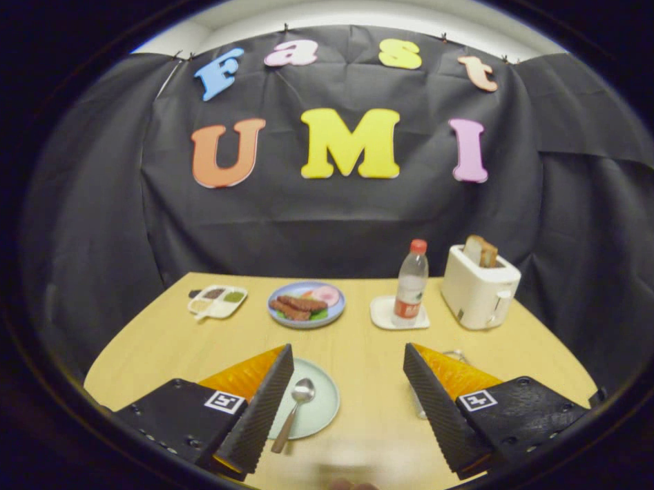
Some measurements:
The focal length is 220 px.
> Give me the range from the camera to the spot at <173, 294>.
61.7 centimeters.
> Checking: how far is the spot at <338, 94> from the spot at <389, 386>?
99.8 centimeters.
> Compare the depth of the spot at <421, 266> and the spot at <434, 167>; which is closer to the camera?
The spot at <421, 266>.
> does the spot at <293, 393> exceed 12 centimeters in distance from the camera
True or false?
True.
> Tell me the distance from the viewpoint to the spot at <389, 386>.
30.2 centimeters.
